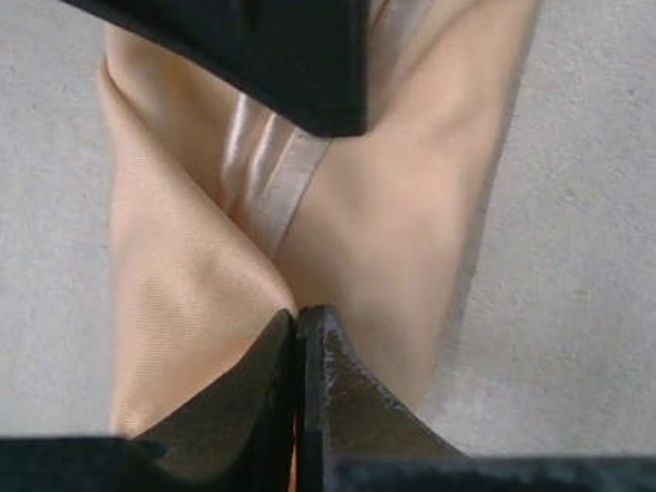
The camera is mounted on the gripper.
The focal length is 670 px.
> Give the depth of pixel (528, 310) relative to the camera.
6.4in
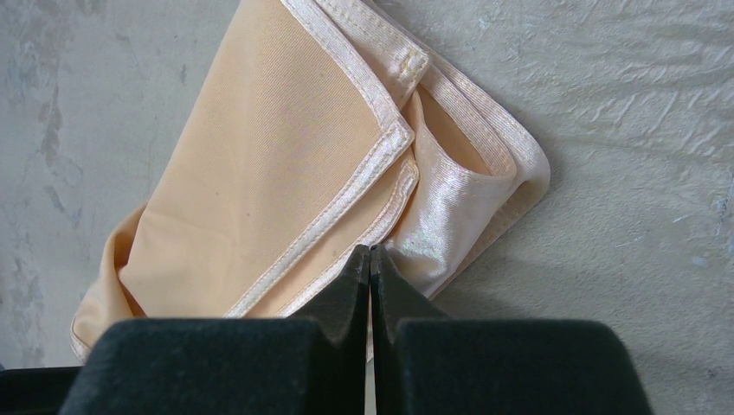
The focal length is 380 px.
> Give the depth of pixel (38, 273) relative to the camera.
14.5in
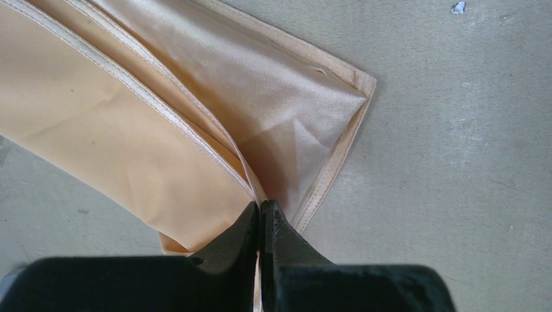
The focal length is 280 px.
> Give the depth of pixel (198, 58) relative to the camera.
6.0in
